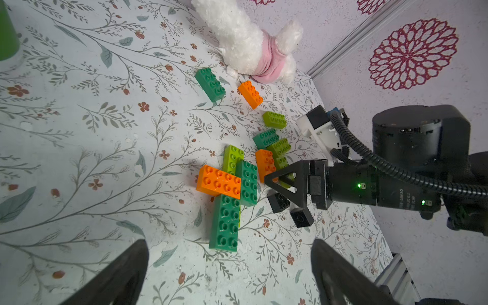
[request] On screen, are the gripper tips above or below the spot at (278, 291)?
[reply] above
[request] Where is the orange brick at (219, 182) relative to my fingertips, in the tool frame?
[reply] 0.7in left, 2.3in down and 5.3in forward
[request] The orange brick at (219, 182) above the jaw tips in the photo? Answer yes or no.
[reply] yes
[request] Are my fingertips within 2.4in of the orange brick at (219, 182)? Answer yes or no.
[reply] no
